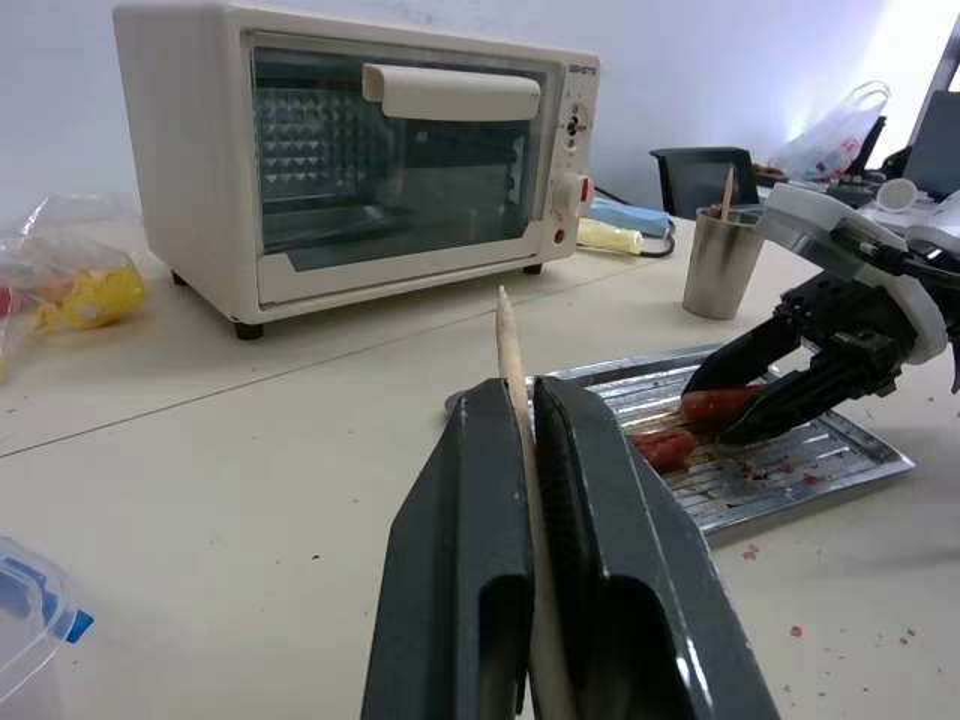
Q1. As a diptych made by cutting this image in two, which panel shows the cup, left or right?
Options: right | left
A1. right

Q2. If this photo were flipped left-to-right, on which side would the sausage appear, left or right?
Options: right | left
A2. left

